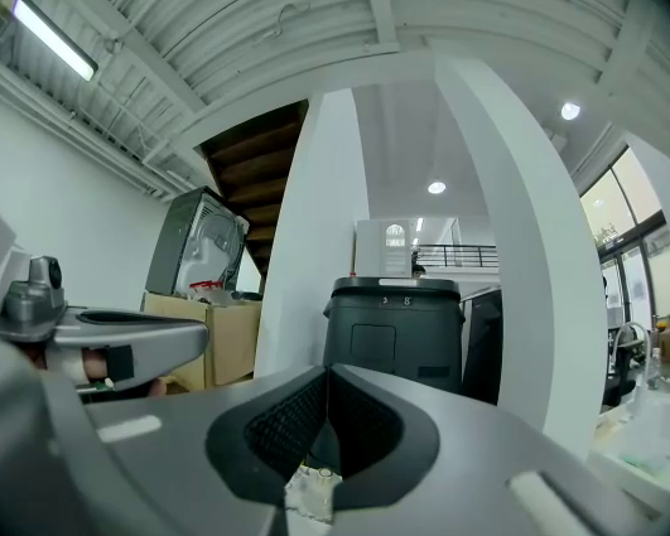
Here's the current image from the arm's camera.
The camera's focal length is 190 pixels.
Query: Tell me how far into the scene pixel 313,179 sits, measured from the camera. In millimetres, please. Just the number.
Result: 949
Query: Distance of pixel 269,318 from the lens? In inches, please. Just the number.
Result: 27
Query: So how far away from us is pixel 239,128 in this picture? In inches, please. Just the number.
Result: 60
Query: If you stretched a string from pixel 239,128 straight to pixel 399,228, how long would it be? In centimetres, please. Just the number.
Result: 185
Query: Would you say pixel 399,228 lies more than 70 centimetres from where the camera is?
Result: Yes
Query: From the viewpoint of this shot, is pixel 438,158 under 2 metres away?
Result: No
